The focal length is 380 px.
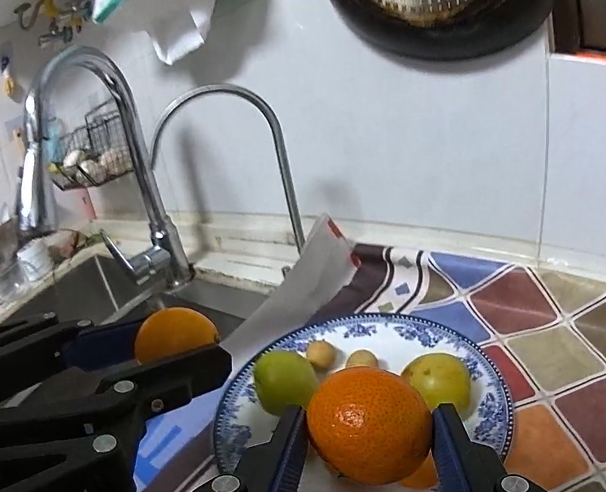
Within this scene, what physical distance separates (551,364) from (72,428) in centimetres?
32.1

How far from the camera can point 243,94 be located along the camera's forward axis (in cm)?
31.5

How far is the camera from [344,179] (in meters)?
0.431

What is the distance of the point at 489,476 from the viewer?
0.063 meters

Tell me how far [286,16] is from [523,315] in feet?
1.350

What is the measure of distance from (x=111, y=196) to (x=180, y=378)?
0.880m

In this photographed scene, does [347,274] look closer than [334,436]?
No

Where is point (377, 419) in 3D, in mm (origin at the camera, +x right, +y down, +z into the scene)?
(20, 48, 95)

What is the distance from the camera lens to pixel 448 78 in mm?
308

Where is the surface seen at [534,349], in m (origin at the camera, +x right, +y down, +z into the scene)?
(0.197, 0.084, 0.269)

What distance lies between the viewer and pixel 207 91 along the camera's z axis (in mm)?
307

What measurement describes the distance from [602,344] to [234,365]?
33.6 cm

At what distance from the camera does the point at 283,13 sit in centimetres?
37.8

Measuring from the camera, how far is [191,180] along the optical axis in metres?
0.612

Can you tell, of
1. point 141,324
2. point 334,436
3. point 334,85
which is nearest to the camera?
point 334,436

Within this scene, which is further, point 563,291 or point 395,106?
point 395,106

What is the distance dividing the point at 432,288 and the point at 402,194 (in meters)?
0.106

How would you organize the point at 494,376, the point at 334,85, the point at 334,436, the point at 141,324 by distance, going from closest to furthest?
the point at 334,436 < the point at 141,324 < the point at 494,376 < the point at 334,85

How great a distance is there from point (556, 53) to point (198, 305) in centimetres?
50.7

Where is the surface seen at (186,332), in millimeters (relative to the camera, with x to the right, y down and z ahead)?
(-49, 34, 147)

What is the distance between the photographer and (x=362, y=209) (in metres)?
0.434

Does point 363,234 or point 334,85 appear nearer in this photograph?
point 334,85

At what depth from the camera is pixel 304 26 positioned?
14.62 inches
